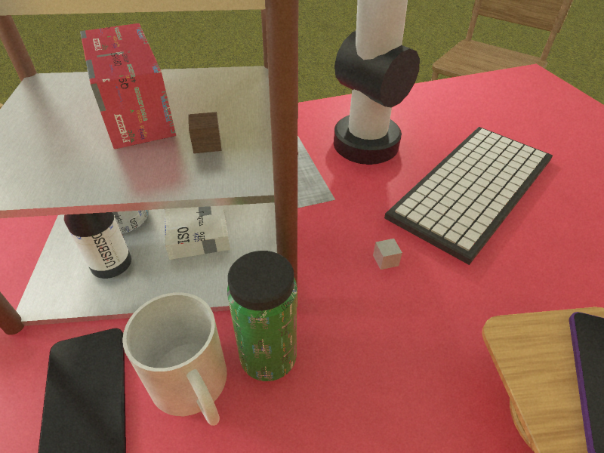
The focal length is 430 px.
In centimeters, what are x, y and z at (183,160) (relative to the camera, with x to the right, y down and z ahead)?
(-11.6, -6.4, 41.5)

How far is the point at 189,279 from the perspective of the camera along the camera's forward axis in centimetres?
51.9

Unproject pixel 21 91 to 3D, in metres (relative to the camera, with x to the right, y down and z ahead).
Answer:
(-0.333, -0.160, 0.508)

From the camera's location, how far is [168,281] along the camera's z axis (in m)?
0.516

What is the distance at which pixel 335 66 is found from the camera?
2.107 ft

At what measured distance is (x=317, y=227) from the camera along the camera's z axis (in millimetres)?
598

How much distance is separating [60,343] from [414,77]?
0.577 m

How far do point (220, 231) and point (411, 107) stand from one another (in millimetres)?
491

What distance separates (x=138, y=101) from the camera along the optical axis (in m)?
0.405

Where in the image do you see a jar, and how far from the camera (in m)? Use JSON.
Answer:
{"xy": [263, 313], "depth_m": 0.352}

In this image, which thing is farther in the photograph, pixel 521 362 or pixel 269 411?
pixel 269 411

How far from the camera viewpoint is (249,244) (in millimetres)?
560

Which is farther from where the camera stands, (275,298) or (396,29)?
(396,29)

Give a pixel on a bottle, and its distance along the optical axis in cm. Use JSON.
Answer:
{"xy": [100, 242], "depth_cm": 47.9}

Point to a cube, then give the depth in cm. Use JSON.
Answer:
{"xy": [387, 254], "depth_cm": 53.0}

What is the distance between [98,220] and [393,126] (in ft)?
1.579

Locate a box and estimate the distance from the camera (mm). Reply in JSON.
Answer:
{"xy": [127, 85], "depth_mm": 391}

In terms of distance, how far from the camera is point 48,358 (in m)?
0.455

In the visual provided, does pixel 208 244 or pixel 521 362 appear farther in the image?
pixel 208 244

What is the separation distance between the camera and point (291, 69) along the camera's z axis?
0.955 ft

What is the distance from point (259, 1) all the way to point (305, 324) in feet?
1.103
